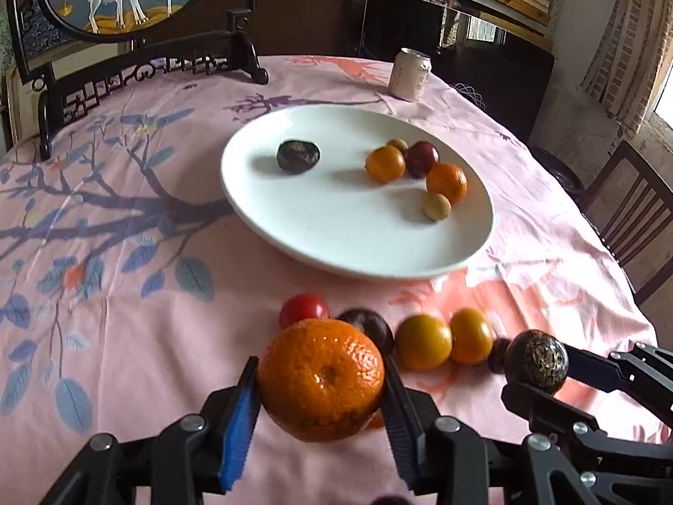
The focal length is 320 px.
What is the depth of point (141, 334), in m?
0.187
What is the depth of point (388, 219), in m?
0.271
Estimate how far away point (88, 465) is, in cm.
5.0
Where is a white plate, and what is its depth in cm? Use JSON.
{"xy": [328, 216], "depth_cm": 26.2}
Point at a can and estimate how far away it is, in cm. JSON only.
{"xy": [411, 67], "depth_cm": 42.3}
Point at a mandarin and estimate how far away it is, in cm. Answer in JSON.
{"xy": [319, 378], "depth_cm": 9.7}
